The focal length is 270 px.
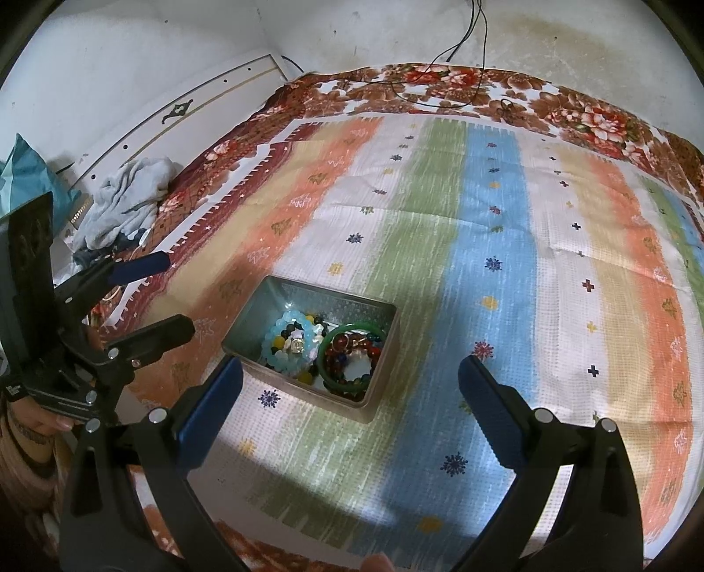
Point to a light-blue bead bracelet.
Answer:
(275, 334)

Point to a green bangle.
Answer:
(321, 350)

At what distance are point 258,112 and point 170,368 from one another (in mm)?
1005

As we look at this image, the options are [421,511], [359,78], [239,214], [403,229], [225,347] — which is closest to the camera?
[421,511]

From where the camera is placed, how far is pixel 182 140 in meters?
0.72

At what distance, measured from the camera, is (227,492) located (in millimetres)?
194

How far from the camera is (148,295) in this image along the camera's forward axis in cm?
37.3

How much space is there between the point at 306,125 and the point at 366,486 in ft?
2.78

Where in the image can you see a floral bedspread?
(585, 115)

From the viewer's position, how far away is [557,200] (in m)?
0.34

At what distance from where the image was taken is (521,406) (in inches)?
2.75

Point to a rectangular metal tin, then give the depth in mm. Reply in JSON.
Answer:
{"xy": [386, 357], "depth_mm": 207}

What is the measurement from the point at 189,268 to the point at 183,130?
27.19 inches

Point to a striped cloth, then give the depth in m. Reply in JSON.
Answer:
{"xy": [492, 229], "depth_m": 0.336}

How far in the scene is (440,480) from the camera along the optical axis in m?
0.18

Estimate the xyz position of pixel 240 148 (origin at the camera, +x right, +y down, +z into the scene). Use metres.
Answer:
(-0.332, -0.406, 0.686)

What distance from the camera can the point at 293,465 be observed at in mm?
209

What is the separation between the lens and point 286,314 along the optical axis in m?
0.31

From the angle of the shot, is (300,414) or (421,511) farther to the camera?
(300,414)

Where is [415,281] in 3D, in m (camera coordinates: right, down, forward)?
(0.075, -0.004, 0.314)

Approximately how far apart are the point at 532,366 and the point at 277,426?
26.2cm

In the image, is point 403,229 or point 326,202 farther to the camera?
point 326,202
